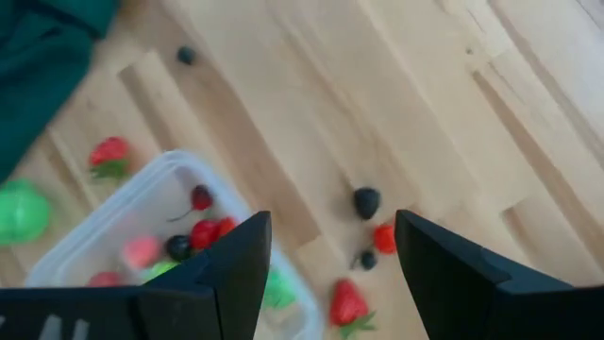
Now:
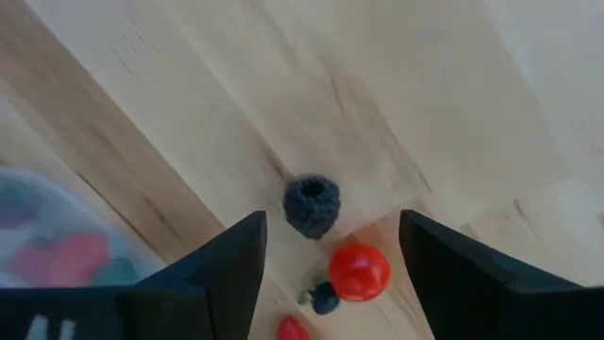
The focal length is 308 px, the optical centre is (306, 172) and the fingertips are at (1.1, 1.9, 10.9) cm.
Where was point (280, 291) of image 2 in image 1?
[339, 261]
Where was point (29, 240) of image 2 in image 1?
[200, 221]
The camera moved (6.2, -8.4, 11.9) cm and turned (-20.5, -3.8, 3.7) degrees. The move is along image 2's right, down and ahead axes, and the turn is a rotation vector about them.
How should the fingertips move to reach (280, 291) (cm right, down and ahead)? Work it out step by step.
In image 1: (339, 261)
Lens distortion: small
Without the rotation = (339, 261) rotated by (20.5, 3.8, -3.7) degrees = (361, 146)
Shift in y = 146 - 291 = -145 px
Pixels from centre = 146 - 172 = -26 px
Depth = (focal length * move down - pixels from centre * move ahead) / shift = (308 * (-8.4) - (-26) * 11.9) / (-145) = (-2587.2 - (-309.4)) / (-145) = -2277.8 / (-145) = 15.7 cm
Right of the camera = (x - centre x) * depth / focal length = (280 - 306) * 15.7 / 308 = -1.3 cm
Down from the camera = (y - centre y) * depth / focal length = (291 - 172) * 15.7 / 308 = 6.1 cm
Offset = (right, down, depth) - fingertips = (-1.3, 6.1, 15.7) - (1.1, 1.9, 10.9) = (-2.4, 4.2, 4.8) cm
Between the fingers? no
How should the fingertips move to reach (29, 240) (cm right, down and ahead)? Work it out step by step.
In image 1: (200, 221)
Lens distortion: small
Without the rotation = (200, 221) rotated by (20.5, 3.8, -3.7) degrees = (222, 116)
Shift in x = 222 - 29 = 193 px
Pixels from centre = 222 - 306 = -84 px
Depth = (focal length * move right - pixels from centre * move ahead) / shift = (308 * 6.2 - (-84) * 11.9) / 193 = (1909.6 - (-999.6)) / 193 = 2909.2 / 193 = 15.1 cm
Right of the camera ~ -13.8 cm
Down from the camera ~ 3.4 cm
Offset = (right, down, depth) - fingertips = (-13.8, 3.4, 15.1) - (1.1, 1.9, 10.9) = (-14.9, 1.5, 4.2) cm
Between the fingers? no
